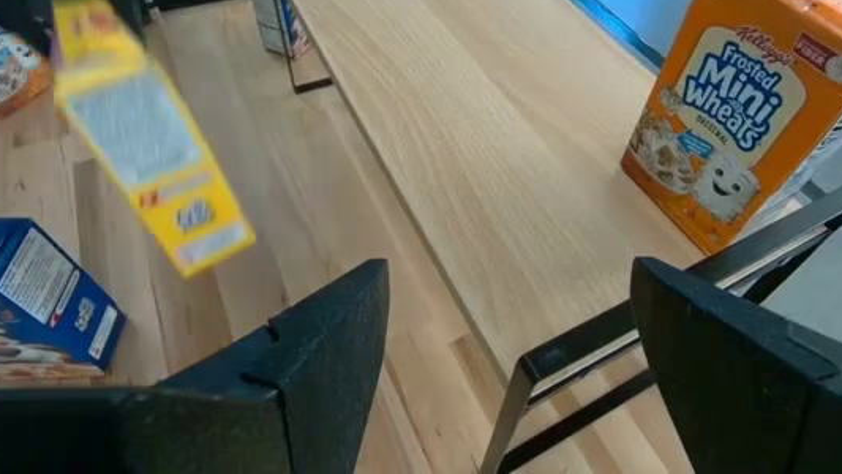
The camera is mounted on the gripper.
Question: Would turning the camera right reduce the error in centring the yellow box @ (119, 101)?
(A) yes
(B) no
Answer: (B) no

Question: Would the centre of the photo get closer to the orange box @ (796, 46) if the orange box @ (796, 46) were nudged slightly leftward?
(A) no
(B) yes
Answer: (B) yes

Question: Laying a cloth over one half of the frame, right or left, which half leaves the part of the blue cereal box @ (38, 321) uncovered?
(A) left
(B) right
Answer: (B) right

